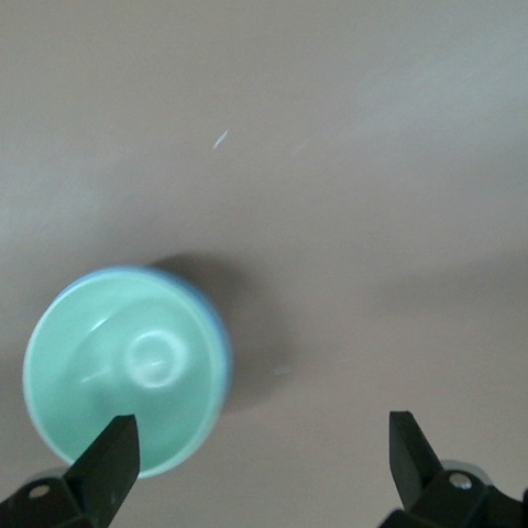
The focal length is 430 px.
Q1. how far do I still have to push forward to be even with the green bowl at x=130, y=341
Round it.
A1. 13 cm

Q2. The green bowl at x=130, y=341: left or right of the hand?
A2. Left

